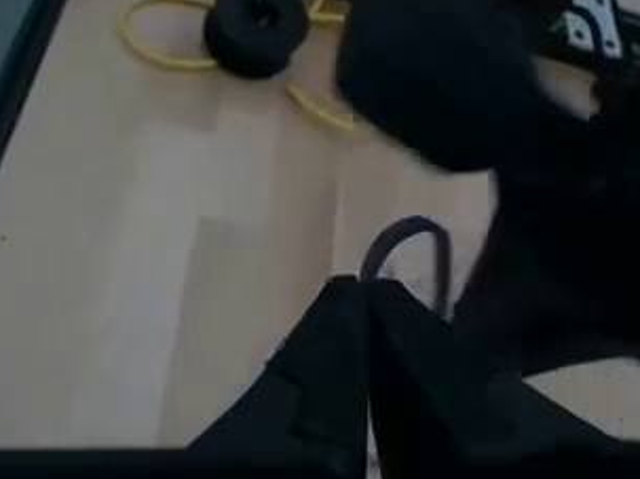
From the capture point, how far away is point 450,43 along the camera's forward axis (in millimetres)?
138

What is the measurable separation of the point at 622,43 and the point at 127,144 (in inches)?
17.08

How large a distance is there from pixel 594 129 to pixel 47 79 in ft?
1.18

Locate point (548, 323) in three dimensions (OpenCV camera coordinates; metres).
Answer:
(0.062, 0.023, 0.192)

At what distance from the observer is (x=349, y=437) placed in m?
0.06

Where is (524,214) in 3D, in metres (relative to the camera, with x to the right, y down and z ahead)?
(0.051, -0.007, 0.174)

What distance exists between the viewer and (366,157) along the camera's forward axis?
473 mm

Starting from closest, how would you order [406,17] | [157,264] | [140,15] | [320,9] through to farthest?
[406,17] < [157,264] < [140,15] < [320,9]

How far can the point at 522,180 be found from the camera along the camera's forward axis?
17.3 cm

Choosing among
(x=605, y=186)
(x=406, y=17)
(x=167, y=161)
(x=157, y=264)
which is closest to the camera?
(x=406, y=17)

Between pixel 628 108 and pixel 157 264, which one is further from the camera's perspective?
pixel 157 264

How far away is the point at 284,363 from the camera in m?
0.07

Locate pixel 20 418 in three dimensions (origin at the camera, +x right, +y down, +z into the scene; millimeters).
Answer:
(-145, 86, 329)

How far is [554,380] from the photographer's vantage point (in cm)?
43.3

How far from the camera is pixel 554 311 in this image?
0.19 meters

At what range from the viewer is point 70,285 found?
0.37 metres

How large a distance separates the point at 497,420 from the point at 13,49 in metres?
0.45

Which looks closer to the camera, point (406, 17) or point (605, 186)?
point (406, 17)

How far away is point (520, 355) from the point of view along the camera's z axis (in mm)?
203

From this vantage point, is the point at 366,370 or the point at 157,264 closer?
the point at 366,370

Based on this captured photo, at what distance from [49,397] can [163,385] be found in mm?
56

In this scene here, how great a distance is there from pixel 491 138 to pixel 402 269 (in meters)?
0.30

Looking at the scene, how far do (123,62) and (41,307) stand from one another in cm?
18.1
